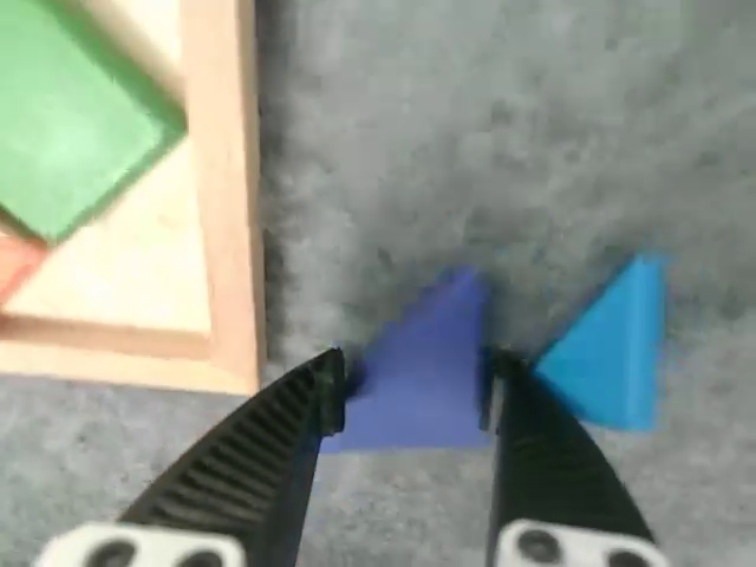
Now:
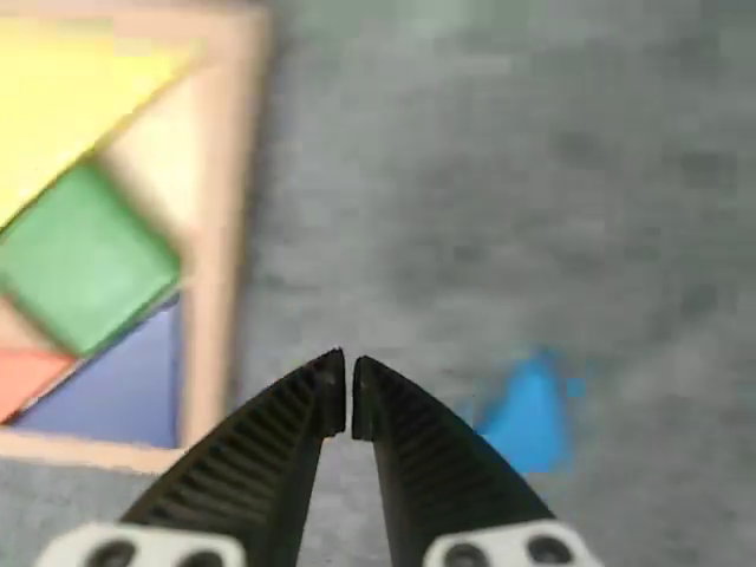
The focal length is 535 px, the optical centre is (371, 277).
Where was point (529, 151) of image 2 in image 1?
out of view
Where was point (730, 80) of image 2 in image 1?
out of view
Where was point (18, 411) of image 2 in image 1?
out of view
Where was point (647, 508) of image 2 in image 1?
[707, 479]
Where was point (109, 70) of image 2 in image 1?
out of view
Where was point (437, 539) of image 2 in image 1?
on the gripper
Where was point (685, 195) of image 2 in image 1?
out of view
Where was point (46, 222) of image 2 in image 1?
out of view
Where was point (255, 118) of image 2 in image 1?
out of view
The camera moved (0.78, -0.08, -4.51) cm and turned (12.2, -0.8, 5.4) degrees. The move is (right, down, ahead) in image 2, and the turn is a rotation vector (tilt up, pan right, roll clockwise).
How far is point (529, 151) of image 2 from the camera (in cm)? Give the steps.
In image 1: out of view, so can't triangulate
Depth ≈ 13.3 cm
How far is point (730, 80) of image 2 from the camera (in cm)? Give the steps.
In image 1: out of view, so can't triangulate
Depth ≈ 12.5 cm
